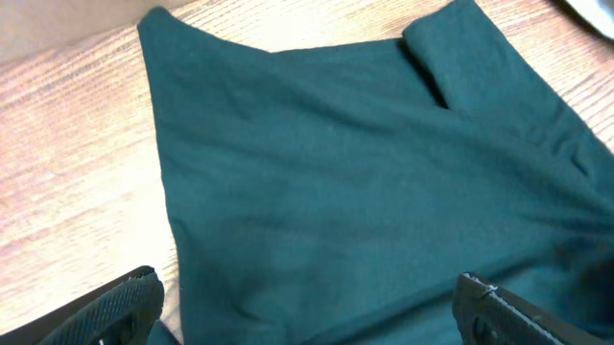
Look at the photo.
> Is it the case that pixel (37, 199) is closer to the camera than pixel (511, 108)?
Yes.
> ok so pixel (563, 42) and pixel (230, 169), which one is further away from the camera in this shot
pixel (563, 42)
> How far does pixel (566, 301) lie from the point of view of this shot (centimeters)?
29.9
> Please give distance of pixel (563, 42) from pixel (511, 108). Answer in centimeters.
11.7
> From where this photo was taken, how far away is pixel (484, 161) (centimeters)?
32.2
